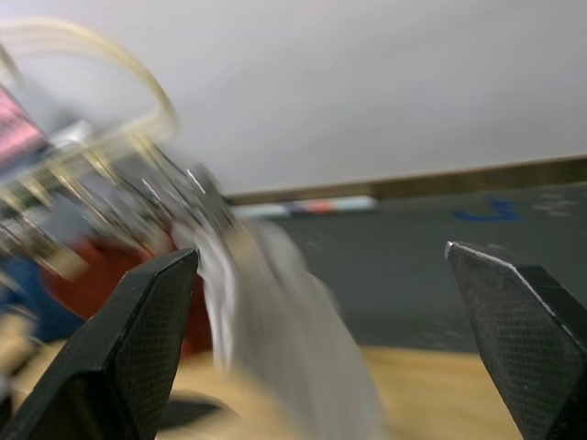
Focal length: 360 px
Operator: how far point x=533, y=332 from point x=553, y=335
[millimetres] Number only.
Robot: 5
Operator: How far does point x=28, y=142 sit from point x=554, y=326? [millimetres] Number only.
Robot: 1331
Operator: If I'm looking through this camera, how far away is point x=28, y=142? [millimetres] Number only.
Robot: 1061
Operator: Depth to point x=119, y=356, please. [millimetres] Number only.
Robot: 59
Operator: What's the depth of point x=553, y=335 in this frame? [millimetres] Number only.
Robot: 62
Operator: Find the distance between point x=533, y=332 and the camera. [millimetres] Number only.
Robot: 67
